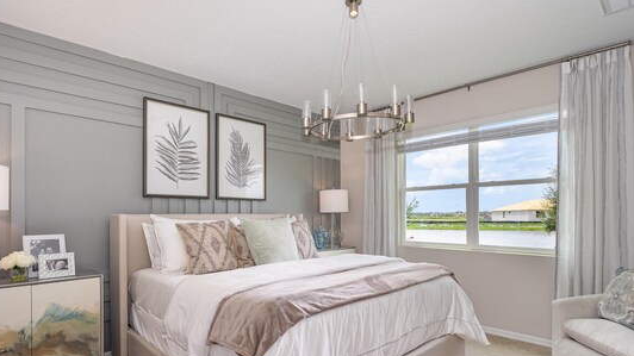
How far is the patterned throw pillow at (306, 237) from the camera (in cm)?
329.7
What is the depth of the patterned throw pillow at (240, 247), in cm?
287.5
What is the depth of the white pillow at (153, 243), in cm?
282.6
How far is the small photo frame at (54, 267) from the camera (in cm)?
235.0
